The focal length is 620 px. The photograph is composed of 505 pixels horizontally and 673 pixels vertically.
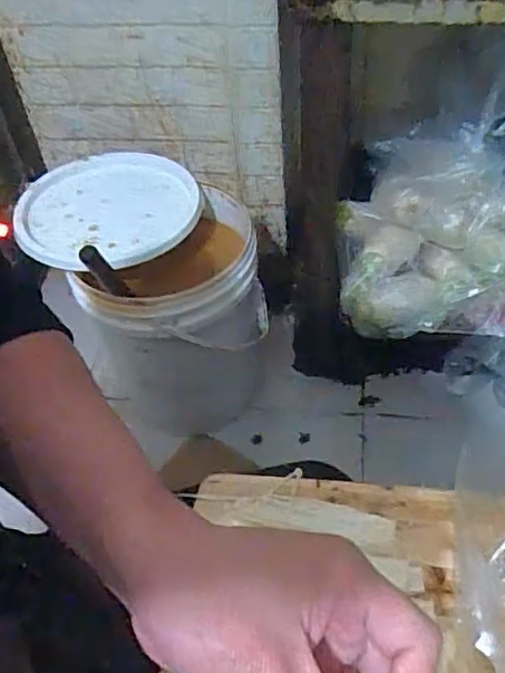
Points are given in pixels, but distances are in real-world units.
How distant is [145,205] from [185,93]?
257mm

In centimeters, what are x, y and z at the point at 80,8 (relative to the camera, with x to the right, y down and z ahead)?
(-31.6, -60.3, 111.2)

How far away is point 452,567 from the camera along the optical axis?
0.577 m

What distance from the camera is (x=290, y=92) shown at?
1.226 m

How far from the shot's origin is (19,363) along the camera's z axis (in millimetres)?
362

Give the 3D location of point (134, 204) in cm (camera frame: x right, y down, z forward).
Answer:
(-22.6, -25.4, 118.6)

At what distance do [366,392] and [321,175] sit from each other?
0.513m

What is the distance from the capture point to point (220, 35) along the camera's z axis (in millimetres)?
1099

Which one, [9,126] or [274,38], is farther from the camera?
[9,126]

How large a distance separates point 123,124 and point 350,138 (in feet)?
1.642

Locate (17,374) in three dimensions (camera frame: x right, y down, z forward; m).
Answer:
(-0.132, 0.020, 0.360)

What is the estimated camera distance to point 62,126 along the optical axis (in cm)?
135.4

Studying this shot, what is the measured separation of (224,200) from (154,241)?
0.227 metres

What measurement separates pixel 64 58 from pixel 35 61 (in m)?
0.056

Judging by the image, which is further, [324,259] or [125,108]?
[324,259]

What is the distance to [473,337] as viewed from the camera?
114.6 cm

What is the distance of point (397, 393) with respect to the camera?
4.652 ft

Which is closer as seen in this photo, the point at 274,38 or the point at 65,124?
the point at 274,38

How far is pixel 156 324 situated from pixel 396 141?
0.660 m

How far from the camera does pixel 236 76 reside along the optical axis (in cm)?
117.1

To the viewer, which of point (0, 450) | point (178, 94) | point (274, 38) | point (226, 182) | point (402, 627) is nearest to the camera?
point (402, 627)

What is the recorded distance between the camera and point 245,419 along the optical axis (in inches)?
56.81

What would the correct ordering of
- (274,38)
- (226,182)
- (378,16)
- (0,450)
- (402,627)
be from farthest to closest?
1. (226,182)
2. (274,38)
3. (378,16)
4. (0,450)
5. (402,627)
